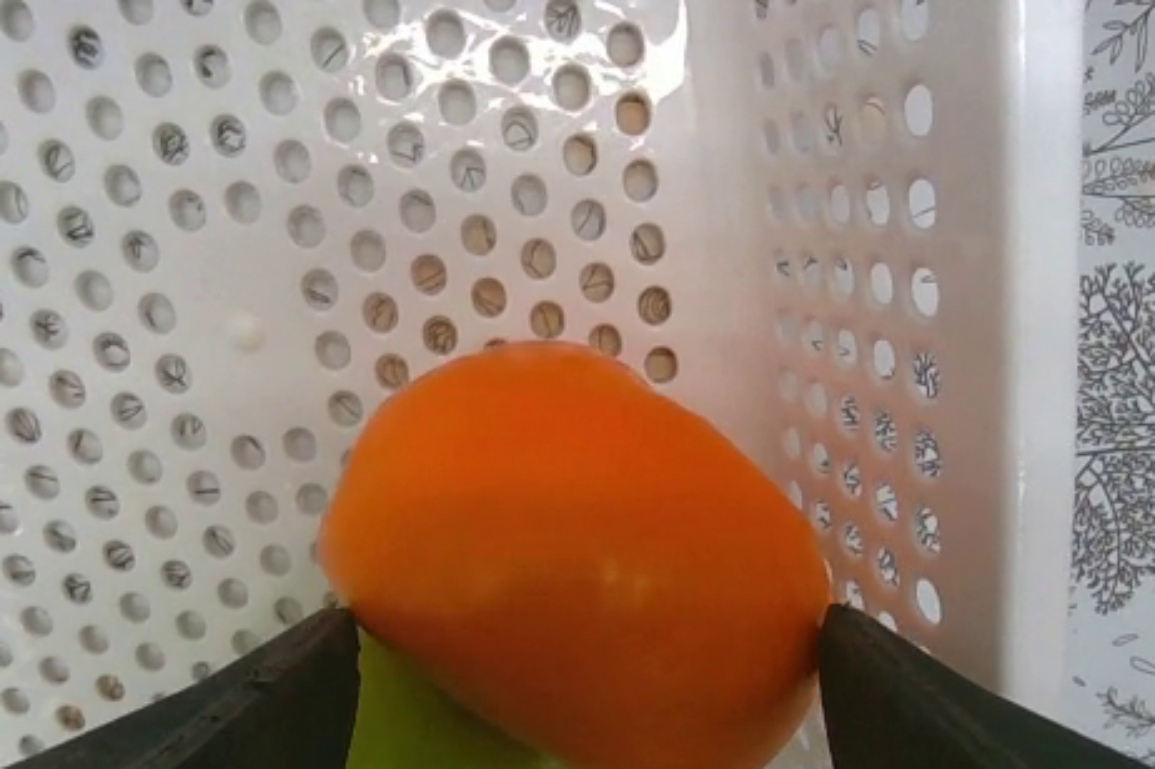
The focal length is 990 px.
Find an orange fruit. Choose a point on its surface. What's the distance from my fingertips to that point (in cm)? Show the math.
Where the fingertips would meet: at (587, 634), depth ≈ 14.9 cm
Orange fruit: at (542, 527), depth ≈ 13.0 cm
Ahead = object depth - fingertip depth = 13.0 - 14.9 = -1.9 cm
Right of the fingertips ≈ -0.6 cm
Down from the fingertips ≈ -1.6 cm
Distance = √(ahead² + right² + down²) = √((-1.9)² + (-0.6)² + (-1.6)²) = 2.6 cm
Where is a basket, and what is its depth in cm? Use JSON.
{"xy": [171, 176], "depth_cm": 18.1}
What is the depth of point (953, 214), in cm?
12.2
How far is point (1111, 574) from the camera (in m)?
0.224
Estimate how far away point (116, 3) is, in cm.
17.2
